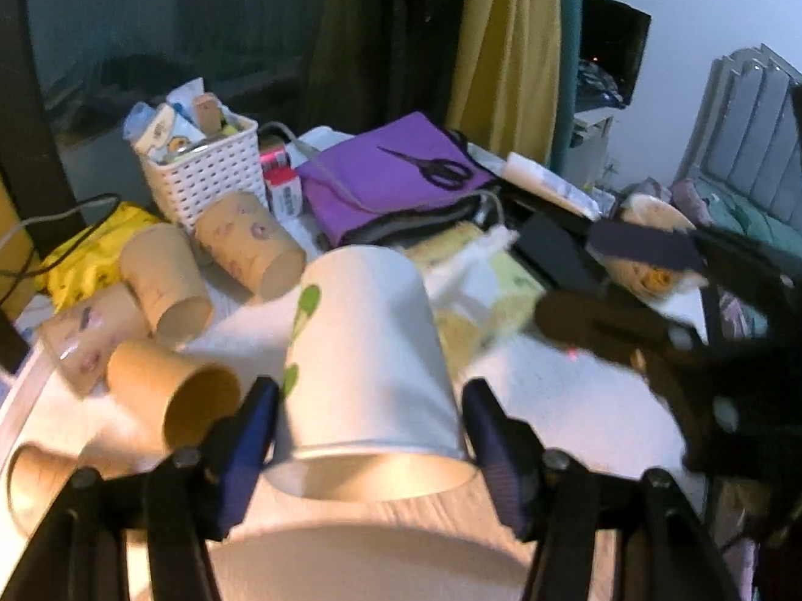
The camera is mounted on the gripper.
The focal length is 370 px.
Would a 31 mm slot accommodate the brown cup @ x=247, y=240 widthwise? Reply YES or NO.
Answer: NO
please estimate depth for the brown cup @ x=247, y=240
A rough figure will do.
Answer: Estimated at 278 mm.
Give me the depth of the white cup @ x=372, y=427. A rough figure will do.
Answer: I'd estimate 90 mm.
